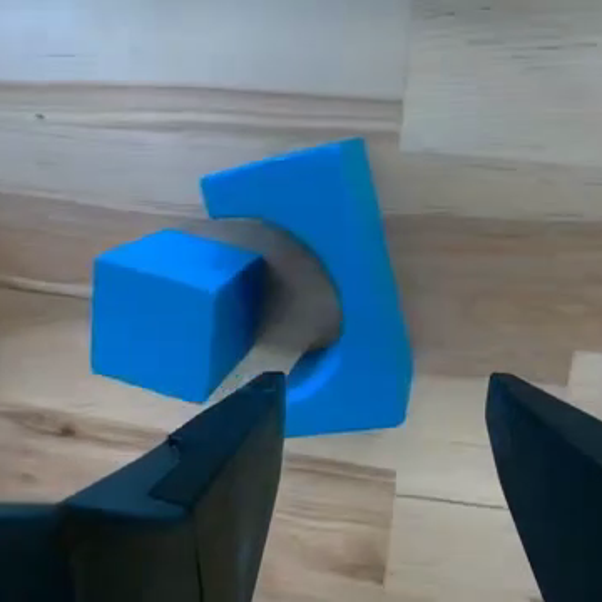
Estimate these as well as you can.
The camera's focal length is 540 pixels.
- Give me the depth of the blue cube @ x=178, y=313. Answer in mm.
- 120 millimeters.
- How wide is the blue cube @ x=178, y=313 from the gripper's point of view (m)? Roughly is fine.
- 0.04 meters.
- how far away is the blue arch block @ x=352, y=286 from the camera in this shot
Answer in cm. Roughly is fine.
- 11 centimeters.
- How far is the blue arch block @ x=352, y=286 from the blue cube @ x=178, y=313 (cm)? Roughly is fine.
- 4 centimeters.
